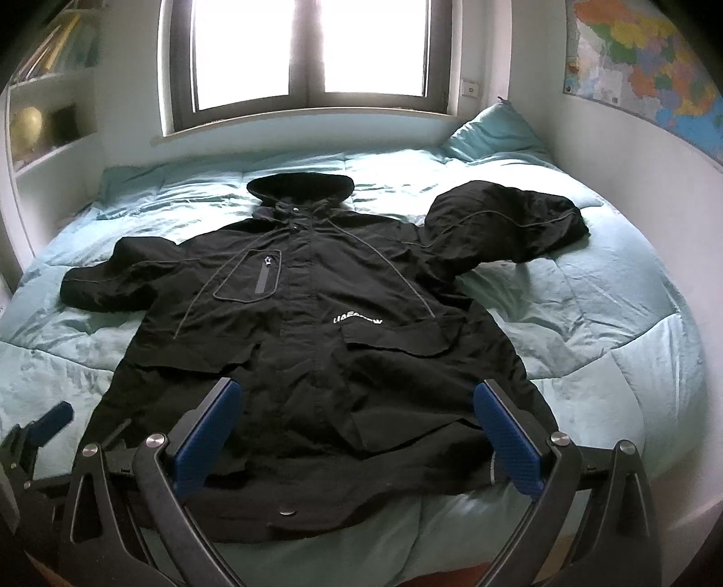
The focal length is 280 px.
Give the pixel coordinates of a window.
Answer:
(312, 50)

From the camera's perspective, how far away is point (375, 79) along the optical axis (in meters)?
0.930

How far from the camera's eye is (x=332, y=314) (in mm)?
396

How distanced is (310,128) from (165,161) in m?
0.656

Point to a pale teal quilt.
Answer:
[610,325]

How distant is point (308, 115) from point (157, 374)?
1.003 m

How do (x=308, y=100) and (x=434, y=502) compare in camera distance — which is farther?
(x=308, y=100)

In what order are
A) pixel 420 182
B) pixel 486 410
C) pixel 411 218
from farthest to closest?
1. pixel 420 182
2. pixel 411 218
3. pixel 486 410

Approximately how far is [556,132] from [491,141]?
0.279 m

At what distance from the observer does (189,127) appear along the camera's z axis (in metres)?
0.909

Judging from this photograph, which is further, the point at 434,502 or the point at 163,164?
the point at 163,164

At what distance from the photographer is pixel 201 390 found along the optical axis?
277 mm

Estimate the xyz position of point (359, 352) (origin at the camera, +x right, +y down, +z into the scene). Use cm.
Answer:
(0.0, 6.1, 31.9)

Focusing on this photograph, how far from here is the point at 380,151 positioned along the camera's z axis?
0.954 meters

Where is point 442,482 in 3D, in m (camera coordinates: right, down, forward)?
(0.062, 0.137, 0.171)

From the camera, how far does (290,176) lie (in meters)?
0.686

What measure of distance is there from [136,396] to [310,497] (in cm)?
24.6

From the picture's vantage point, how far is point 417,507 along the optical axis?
183 millimetres

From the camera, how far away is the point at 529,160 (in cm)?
72.9

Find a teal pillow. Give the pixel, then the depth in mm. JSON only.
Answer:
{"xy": [493, 131], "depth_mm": 791}

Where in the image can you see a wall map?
[646,67]
